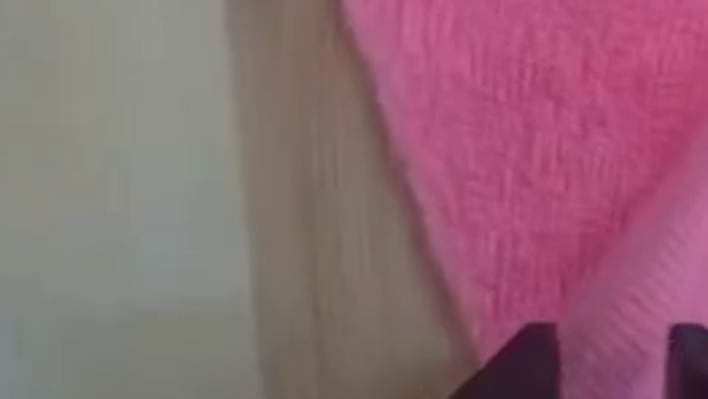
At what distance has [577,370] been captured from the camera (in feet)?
0.409

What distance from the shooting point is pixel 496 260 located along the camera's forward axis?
134 mm

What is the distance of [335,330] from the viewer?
136mm

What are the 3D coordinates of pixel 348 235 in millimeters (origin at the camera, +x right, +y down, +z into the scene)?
(0, 6, 139)

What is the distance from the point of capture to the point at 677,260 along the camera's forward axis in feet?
0.416

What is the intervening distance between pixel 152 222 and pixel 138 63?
2.5 cm

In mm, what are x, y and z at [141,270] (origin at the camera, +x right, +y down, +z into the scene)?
(-30, 11, 138)

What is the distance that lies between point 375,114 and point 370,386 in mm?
43

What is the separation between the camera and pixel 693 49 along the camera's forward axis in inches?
5.38

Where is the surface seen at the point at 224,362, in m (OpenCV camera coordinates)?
(-0.018, 0.024, 0.135)

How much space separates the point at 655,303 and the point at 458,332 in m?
0.031

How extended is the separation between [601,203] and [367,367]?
4.4 centimetres

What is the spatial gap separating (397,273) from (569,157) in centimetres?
3.2

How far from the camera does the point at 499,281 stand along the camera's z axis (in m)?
0.133

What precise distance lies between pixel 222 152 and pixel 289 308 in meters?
0.026

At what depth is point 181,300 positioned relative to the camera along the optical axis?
0.137m

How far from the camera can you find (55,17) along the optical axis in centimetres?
14.6

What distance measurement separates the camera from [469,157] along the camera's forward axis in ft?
0.448
